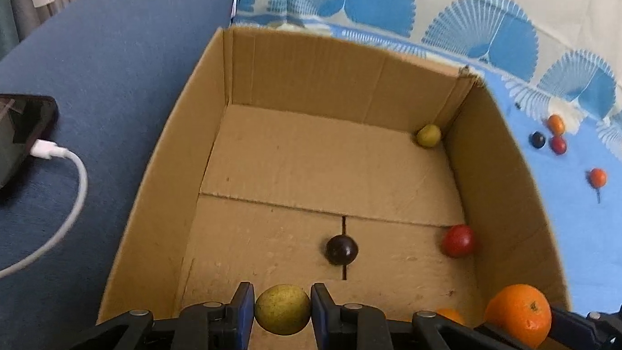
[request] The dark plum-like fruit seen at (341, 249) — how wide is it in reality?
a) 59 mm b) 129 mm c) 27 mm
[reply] c
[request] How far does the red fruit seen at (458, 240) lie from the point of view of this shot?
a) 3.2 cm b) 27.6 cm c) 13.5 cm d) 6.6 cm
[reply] b
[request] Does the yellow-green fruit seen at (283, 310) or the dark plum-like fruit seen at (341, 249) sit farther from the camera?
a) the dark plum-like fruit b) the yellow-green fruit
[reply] a
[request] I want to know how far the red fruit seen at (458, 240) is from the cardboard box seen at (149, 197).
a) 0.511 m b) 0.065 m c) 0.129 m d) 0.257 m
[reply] d
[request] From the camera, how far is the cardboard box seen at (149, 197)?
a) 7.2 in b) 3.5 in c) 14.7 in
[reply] a
